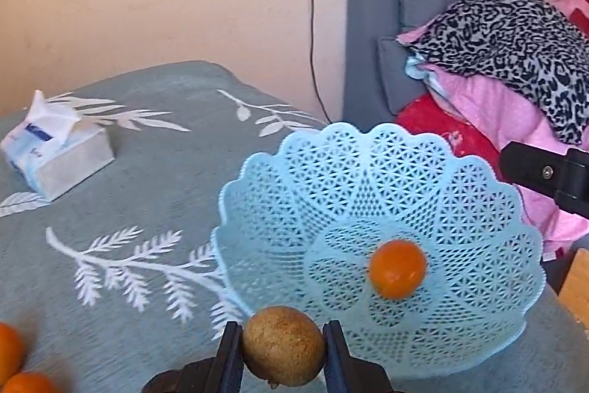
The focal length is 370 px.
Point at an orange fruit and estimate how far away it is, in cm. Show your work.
Location: (398, 265)
Edges: (397, 239), (397, 299)
Apparent size = 299 - 239 = 60 px
Physical size ≈ 3.7 cm
Distance from the camera = focal length × physical size / apparent size = 370 × 3.7 / 60 = 22.8 cm
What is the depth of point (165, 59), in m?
1.07
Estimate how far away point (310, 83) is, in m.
1.48
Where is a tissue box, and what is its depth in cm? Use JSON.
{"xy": [53, 148], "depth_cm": 30.4}
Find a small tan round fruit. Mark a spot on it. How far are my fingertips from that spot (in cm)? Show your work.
Where the fingertips would meet: at (281, 334), depth ≈ 13.1 cm
Small tan round fruit: at (284, 346), depth ≈ 10.5 cm
Ahead = object depth - fingertip depth = 10.5 - 13.1 = -2.6 cm
Right of the fingertips ≈ 0.1 cm
Down from the fingertips ≈ -0.3 cm
Total distance = √(ahead² + right² + down²) = √((-2.6)² + 0.1² + (-0.3)²) = 2.6 cm
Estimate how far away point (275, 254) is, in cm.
26.0
